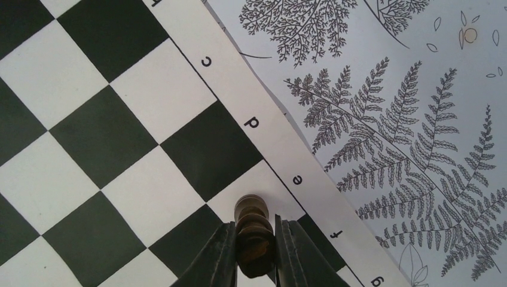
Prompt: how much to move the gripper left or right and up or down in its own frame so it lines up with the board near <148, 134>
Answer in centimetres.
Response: 5.5 centimetres left, 2.3 centimetres up

